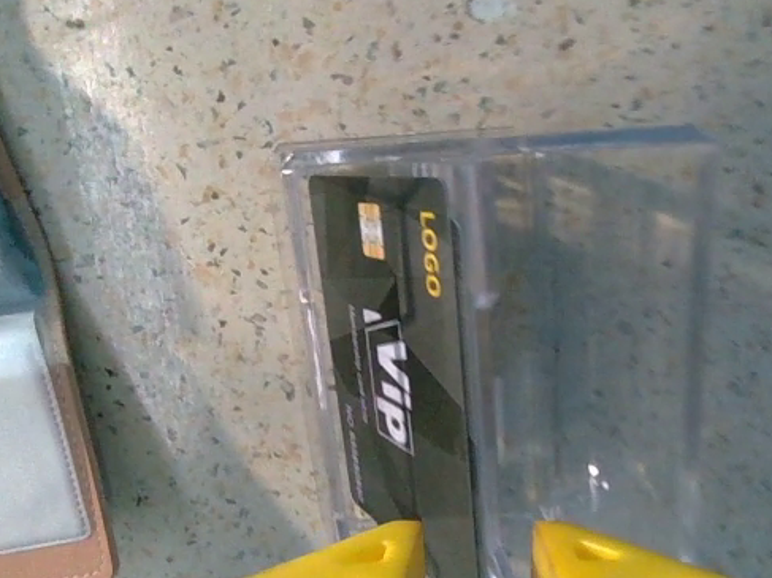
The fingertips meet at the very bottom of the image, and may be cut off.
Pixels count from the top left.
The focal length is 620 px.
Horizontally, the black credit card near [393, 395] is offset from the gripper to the left.
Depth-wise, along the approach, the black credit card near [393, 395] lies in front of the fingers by 4.4 centimeters.
